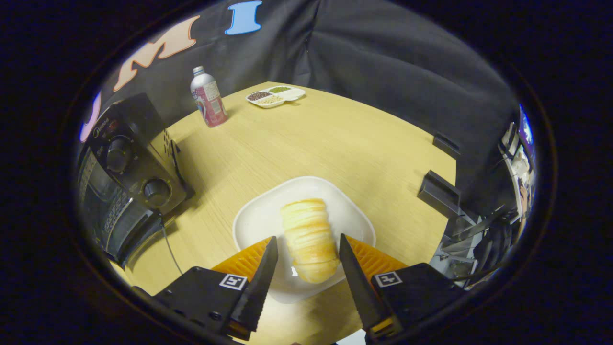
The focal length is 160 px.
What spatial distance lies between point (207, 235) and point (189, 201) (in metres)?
0.075

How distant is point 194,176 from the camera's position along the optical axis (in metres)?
0.217

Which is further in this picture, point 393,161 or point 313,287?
point 393,161

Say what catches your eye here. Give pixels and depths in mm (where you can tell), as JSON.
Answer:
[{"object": "white square plate", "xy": [258, 215], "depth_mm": 169}, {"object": "pink-labelled bottle", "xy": [208, 98], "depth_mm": 267}, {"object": "golden ridged bread roll", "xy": [304, 218], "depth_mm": 154}, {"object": "black toaster oven", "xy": [129, 162]}]

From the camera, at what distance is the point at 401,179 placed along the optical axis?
0.669 feet

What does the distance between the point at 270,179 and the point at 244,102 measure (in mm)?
383

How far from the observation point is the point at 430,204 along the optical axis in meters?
0.170

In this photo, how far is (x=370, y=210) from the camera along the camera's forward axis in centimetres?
17.5

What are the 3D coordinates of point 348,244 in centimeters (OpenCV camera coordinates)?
(3.3, 6.4, 12.0)

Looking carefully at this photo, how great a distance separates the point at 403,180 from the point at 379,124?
172mm

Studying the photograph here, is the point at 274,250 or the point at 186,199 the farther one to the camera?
the point at 186,199

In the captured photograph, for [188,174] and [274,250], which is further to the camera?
[188,174]

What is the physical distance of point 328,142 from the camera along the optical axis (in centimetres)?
25.9

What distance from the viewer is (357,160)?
23.0 centimetres

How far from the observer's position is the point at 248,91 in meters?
0.511

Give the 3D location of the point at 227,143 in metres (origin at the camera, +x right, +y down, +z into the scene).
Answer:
(-0.163, -0.081, 0.272)

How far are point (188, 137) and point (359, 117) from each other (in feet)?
1.435

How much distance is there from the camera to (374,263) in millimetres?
86
